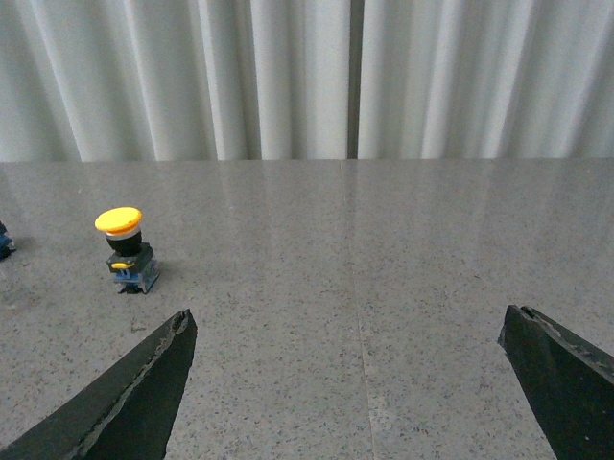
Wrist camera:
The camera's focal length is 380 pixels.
**From fingertips to the yellow cap at [118, 220], what's the distance? Tell me briefly.**
The yellow cap at [118, 220] is located 29 cm from the end effector's fingertips.

